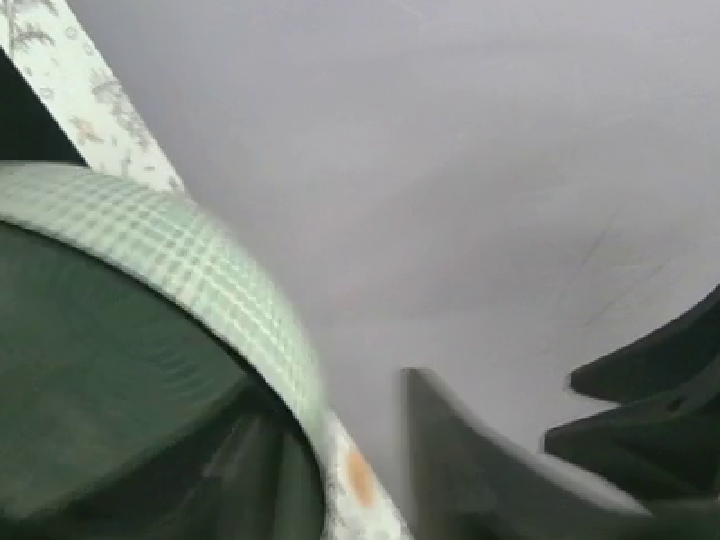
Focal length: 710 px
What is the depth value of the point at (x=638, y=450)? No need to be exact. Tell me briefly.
Depth: 30 cm.
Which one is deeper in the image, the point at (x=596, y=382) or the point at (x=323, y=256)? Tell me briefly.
It's the point at (x=323, y=256).
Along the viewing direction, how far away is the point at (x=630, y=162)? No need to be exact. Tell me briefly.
The camera is 43 cm from the point at (x=630, y=162).
